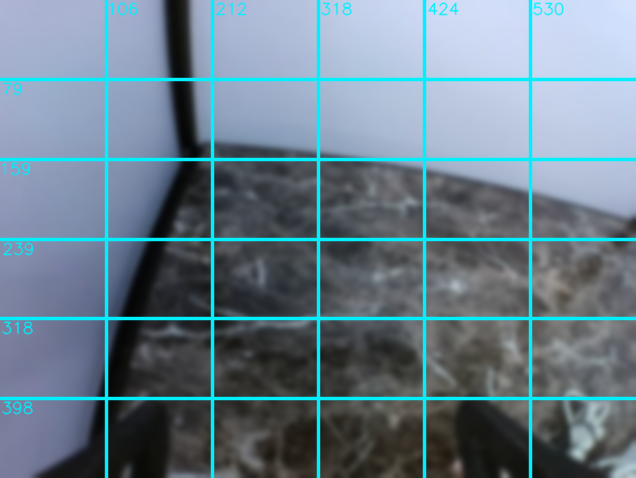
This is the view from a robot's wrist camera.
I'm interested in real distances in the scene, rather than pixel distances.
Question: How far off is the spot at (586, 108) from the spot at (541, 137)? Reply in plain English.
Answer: The distance is about 121 millimetres.

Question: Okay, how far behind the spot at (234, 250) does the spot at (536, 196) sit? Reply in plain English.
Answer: Something like 185 millimetres.

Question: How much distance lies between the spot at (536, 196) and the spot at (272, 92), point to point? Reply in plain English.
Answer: ~576 millimetres

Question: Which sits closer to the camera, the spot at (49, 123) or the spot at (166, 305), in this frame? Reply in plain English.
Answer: The nearer one is the spot at (49, 123).

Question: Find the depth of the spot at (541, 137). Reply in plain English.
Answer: Roughly 545 millimetres.

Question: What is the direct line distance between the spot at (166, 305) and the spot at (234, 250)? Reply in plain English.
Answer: ~113 millimetres

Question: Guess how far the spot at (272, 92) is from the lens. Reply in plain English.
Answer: Approximately 524 millimetres.

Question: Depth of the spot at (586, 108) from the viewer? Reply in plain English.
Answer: About 478 millimetres from the camera.

